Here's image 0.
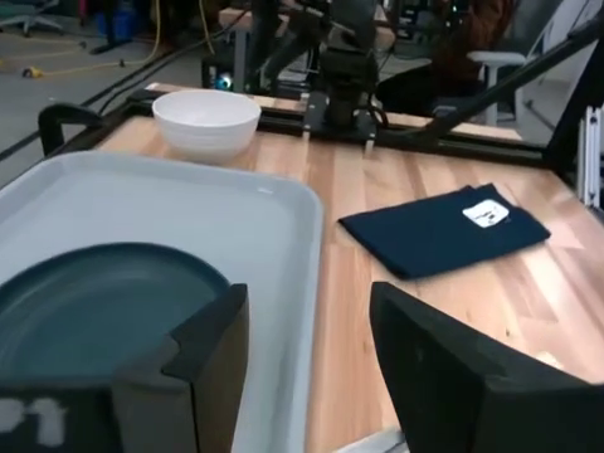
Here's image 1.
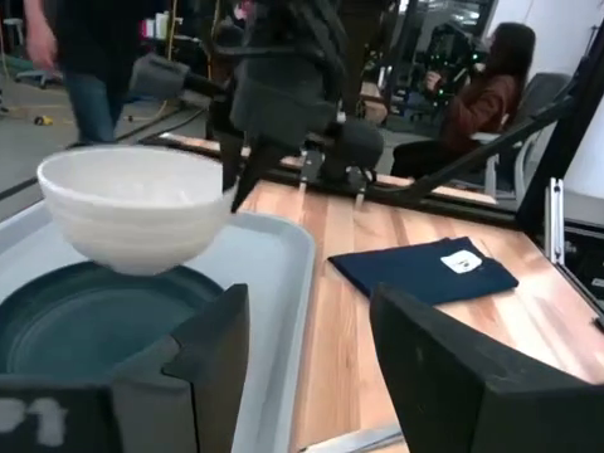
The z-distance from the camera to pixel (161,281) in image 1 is 0.398 m.
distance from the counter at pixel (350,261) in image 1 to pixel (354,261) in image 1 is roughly 0.005 m
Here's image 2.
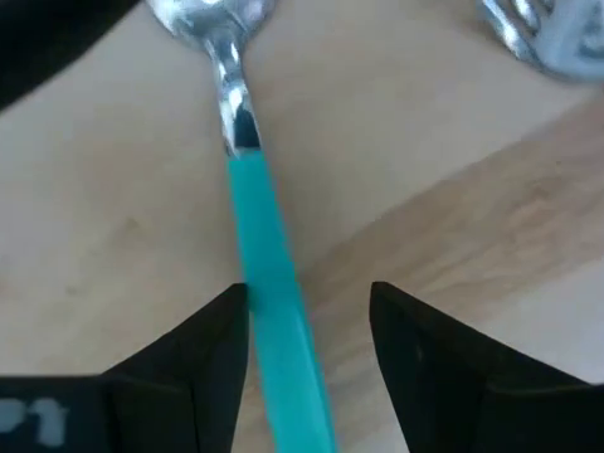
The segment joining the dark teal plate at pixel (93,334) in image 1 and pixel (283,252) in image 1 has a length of 0.262 m.
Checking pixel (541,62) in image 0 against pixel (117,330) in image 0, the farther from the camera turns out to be pixel (541,62) in image 0.
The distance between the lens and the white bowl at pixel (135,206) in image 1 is 0.248 m.
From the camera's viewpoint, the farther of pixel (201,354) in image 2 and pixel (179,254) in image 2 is pixel (179,254) in image 2.
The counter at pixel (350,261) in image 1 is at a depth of 0.540 m.
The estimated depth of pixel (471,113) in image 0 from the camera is 0.664 m.
